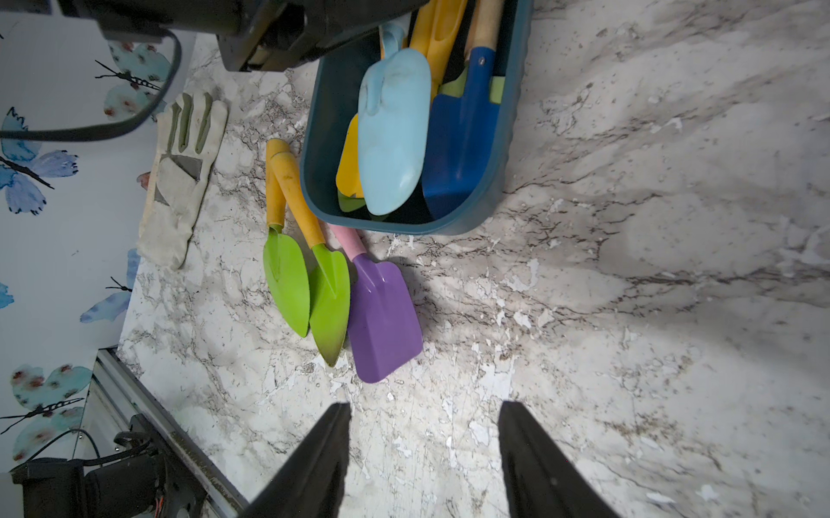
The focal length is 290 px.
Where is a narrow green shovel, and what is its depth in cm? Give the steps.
Position in the image: (330, 283)
Edges: (291, 154), (341, 346)
Span in the image = sqrt((341 - 291)^2 + (346 - 154)^2) = 198 px
True span ≈ 19.5 cm
Depth = focal length * true span / span in the image = 290 * 19.5 / 198 = 28.6 cm
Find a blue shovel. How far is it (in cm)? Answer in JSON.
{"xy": [462, 119], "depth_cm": 21.7}
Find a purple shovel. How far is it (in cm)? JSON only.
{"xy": [384, 328], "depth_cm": 24.9}
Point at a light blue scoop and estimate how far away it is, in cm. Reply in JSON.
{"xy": [393, 99], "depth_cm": 16.4}
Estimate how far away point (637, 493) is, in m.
0.17
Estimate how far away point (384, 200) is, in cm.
17.1
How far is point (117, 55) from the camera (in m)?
0.49
